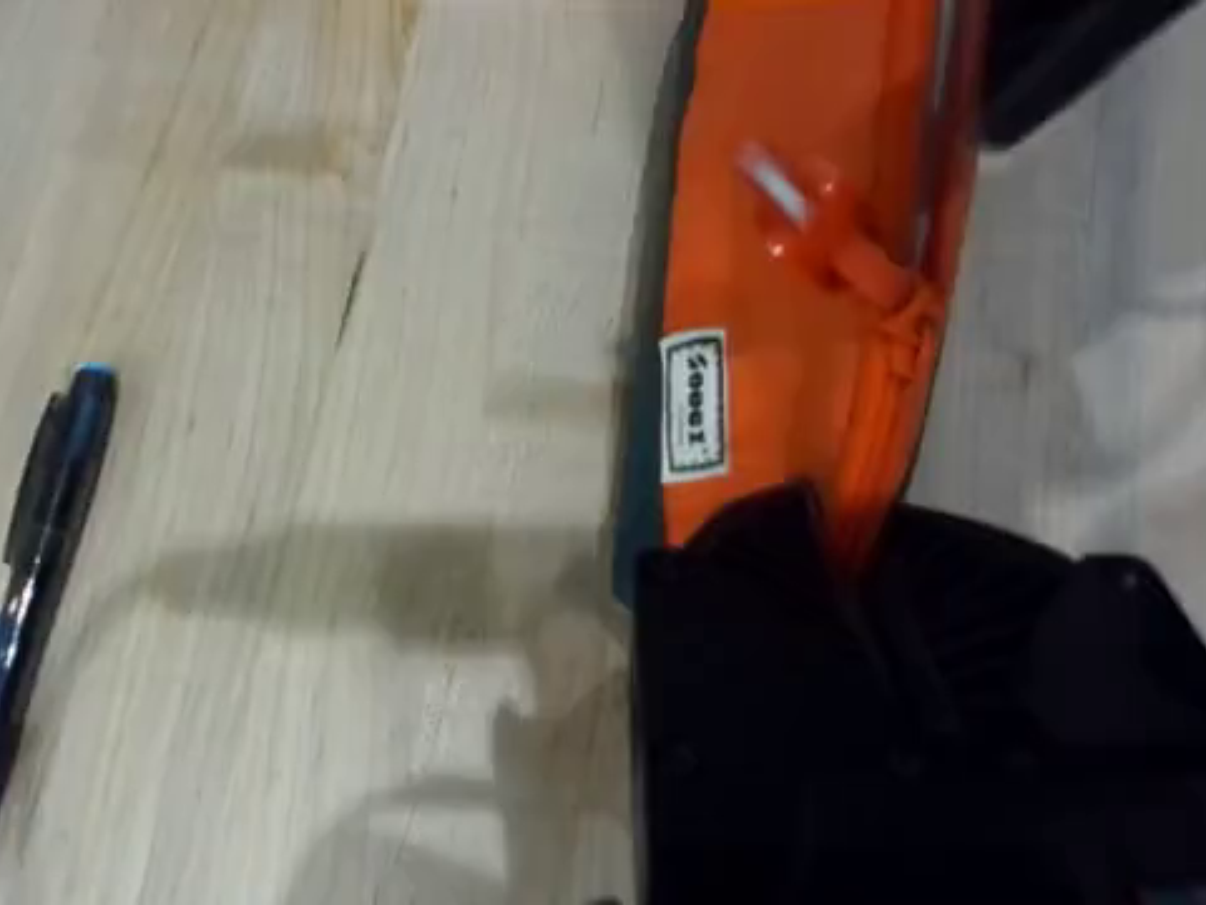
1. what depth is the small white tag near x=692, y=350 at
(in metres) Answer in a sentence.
The small white tag near x=692, y=350 appears at a camera distance of 0.210 metres.
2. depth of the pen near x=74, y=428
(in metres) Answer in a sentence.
The z-distance from the camera to the pen near x=74, y=428 is 0.244 metres.
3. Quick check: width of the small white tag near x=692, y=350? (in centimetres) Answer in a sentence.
Measured across, the small white tag near x=692, y=350 comes to 1.5 centimetres.
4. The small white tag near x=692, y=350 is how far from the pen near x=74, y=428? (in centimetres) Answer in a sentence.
The estimated distance from the small white tag near x=692, y=350 to the pen near x=74, y=428 is 16.6 centimetres.
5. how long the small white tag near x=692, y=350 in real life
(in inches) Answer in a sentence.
The estimated length of the small white tag near x=692, y=350 is 1.3 inches.
